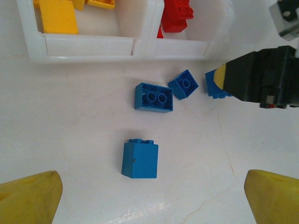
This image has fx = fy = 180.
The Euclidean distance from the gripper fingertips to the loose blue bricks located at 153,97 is 155 millimeters.
